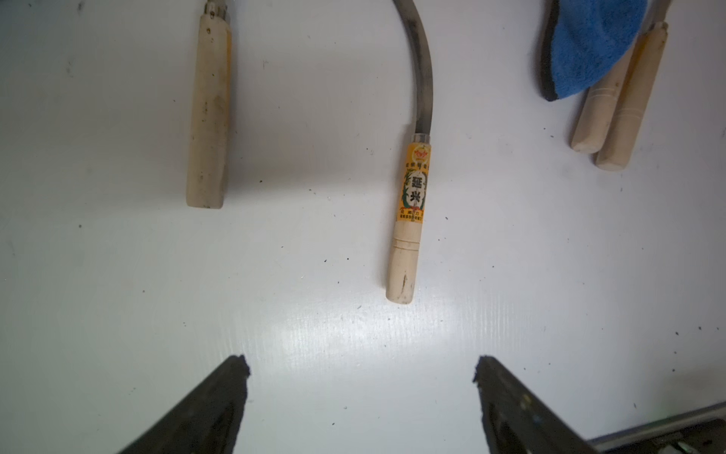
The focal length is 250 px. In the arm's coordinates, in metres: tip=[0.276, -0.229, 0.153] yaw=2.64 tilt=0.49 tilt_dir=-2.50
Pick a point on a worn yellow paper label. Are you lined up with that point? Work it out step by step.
Worn yellow paper label: pixel (412, 202)
Where the gripper would land: (330, 282)
Error right in the picture: about 0.066 m
Error up in the picture: about 0.066 m
Picture right, in the arm's axes = (cos(yaw), sin(yaw)) = (cos(2.64), sin(2.64)) = (-0.877, 0.481)
Picture up, in the arm's axes = (-sin(yaw), cos(yaw)) = (-0.481, -0.877)
Move = error right * picture right + error up * picture up = 0.066 * (-0.877, 0.481) + 0.066 * (-0.481, -0.877) = (-0.090, -0.026) m
Goal = tip + move = (0.276, -0.229) + (-0.090, -0.026) = (0.186, -0.255) m
Distance to move = sqrt((-0.090)^2 + (-0.026)^2) = 0.094 m
Lined up (within 0.02 m)? 0.094 >= 0.02, so no
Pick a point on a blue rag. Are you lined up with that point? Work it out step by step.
Blue rag: pixel (591, 30)
Where the gripper would land: (330, 282)
Error right in the picture: about 0.216 m
Error up in the picture: about 0.202 m
Picture right, in the arm's axes = (cos(yaw), sin(yaw)) = (cos(2.64), sin(2.64)) = (-0.877, 0.481)
Picture up, in the arm's axes = (-sin(yaw), cos(yaw)) = (-0.481, -0.877)
Move = error right * picture right + error up * picture up = 0.216 * (-0.877, 0.481) + 0.202 * (-0.481, -0.877) = (-0.287, -0.073) m
Goal = tip + move = (0.276, -0.229) + (-0.287, -0.073) = (-0.011, -0.302) m
Distance to move = sqrt((-0.287)^2 + (-0.073)^2) = 0.296 m
Lined up (within 0.02 m)? 0.296 >= 0.02, so no
